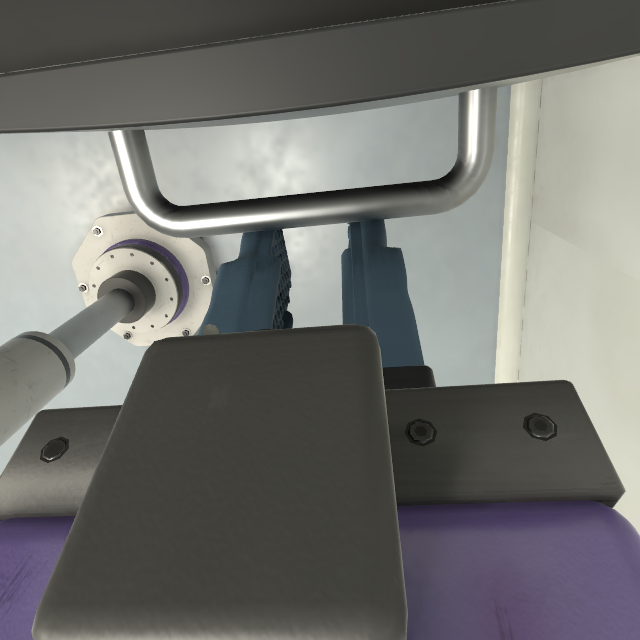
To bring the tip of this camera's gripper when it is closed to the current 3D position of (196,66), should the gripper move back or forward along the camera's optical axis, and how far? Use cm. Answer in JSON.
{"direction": "back", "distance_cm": 6.8}

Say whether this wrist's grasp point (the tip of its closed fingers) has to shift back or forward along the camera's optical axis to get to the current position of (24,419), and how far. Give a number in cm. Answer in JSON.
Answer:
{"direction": "forward", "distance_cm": 49.6}

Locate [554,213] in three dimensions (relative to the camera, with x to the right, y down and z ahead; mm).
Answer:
(470, -213, 884)

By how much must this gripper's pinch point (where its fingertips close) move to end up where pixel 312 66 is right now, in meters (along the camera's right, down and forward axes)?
(-0.001, -0.021, -0.069)

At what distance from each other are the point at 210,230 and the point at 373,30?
0.073m

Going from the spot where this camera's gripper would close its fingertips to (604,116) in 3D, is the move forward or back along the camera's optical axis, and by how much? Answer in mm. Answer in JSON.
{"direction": "forward", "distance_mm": 528}

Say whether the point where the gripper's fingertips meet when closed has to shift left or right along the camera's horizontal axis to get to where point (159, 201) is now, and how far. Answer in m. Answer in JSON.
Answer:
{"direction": "left", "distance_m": 0.048}

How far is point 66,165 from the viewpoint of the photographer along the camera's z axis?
107.2cm

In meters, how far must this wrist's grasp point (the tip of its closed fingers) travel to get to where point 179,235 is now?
0.047

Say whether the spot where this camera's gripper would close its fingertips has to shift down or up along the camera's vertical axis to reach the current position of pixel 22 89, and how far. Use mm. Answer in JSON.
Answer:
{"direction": "up", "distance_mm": 20}

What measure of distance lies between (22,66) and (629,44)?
141 millimetres

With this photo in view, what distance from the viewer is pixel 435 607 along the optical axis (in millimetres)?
51

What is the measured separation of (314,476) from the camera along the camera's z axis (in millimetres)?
42

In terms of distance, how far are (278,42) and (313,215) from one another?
0.167ft

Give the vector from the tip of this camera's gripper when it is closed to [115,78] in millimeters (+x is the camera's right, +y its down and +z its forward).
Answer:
(-41, -21, -66)

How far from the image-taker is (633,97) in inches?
24.03

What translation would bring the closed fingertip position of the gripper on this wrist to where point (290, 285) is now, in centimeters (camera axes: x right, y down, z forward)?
(-1.0, 1.6, 0.2)

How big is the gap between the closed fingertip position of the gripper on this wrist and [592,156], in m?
0.766

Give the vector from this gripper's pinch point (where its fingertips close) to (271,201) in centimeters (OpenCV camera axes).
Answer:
(-1.4, -0.7, -2.4)

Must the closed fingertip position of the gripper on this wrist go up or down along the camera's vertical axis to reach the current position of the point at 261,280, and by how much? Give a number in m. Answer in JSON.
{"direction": "down", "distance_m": 0.018}
